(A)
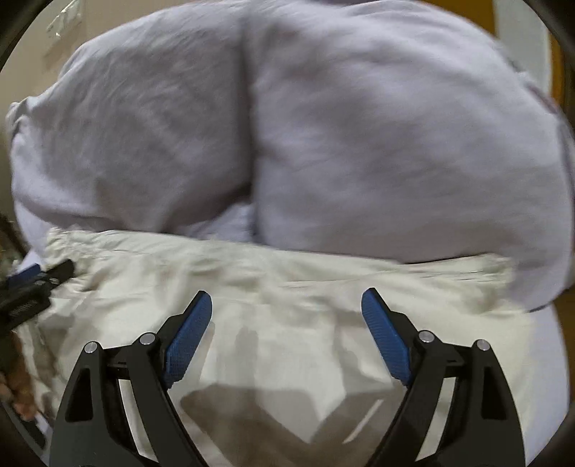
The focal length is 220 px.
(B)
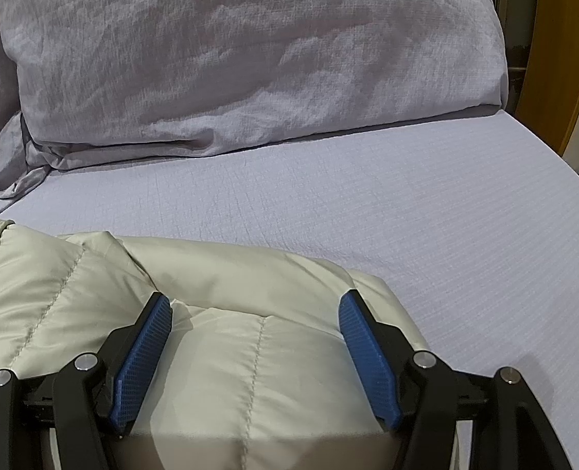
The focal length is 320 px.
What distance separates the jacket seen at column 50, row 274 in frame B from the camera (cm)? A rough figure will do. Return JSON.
{"estimate_cm": 9}
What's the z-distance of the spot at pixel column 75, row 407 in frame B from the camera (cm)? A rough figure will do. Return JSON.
{"estimate_cm": 5}
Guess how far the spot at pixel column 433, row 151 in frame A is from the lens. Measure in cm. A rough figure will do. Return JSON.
{"estimate_cm": 11}
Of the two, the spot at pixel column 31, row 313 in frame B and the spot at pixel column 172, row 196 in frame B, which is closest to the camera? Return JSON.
{"estimate": "spot at pixel column 31, row 313 in frame B"}
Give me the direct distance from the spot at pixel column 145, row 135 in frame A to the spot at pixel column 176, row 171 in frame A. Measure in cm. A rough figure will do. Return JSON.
{"estimate_cm": 5}
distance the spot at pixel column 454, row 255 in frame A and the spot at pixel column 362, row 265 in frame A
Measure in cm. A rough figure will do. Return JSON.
{"estimate_cm": 9}
